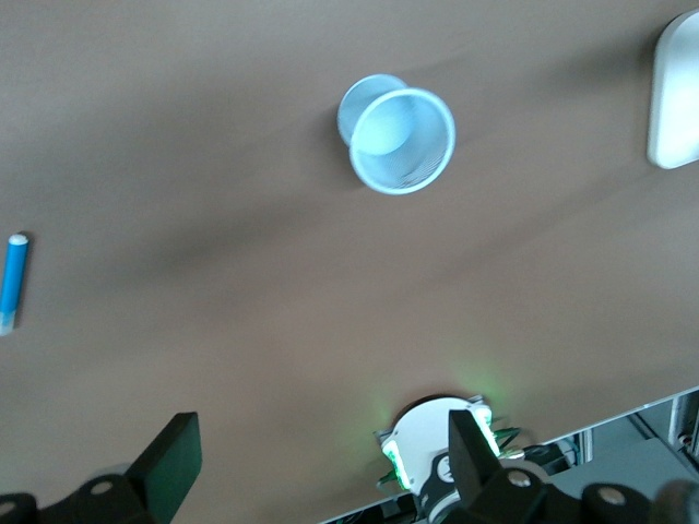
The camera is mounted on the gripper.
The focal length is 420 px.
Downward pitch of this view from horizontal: 58 deg
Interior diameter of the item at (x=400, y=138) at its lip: 81 mm
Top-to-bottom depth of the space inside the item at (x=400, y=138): 90 mm
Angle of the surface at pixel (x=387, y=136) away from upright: 86 deg
